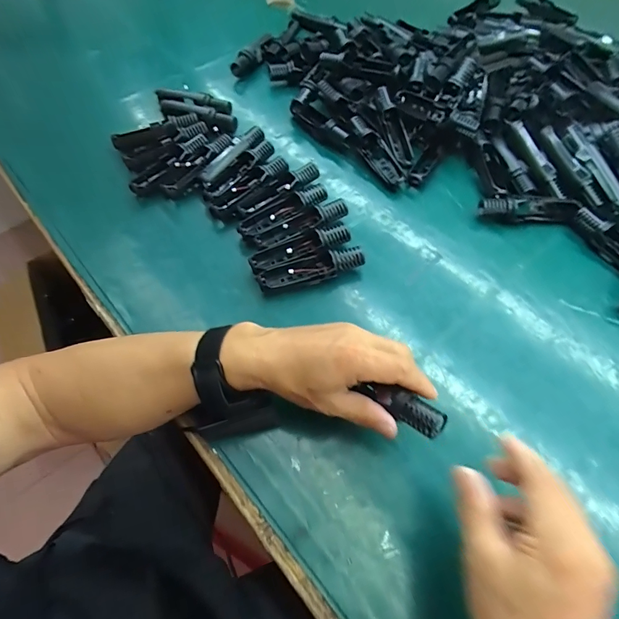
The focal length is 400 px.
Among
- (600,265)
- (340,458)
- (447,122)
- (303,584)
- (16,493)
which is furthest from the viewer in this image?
(16,493)

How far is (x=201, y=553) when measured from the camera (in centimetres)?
50.6

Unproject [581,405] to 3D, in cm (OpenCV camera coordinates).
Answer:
(26.6, 9.4, 38.6)

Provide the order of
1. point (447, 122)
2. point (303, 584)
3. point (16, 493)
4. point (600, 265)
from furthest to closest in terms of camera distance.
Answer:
point (16, 493) → point (447, 122) → point (600, 265) → point (303, 584)

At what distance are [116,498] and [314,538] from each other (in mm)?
329

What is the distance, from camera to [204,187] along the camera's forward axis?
52.4 cm

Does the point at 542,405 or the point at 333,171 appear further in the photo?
the point at 333,171

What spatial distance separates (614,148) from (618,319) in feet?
0.72

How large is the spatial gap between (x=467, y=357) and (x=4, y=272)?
1889 millimetres

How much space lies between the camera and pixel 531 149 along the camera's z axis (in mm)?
522

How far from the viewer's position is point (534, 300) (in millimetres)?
453

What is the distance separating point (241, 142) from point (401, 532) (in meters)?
0.49

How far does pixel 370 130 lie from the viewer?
544 mm

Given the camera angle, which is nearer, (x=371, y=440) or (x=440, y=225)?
(x=371, y=440)

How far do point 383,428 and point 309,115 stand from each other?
490 millimetres

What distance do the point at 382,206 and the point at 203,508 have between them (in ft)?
1.58

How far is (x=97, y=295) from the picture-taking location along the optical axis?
0.45 meters

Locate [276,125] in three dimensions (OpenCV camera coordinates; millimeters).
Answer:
(-50, -282, 604)

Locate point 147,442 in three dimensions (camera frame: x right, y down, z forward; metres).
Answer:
(-0.243, 0.199, 0.592)

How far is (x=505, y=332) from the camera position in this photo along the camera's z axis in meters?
0.43

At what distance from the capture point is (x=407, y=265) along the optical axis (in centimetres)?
46.8

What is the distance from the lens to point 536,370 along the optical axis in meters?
0.41

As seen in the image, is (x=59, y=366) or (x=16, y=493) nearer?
(x=59, y=366)
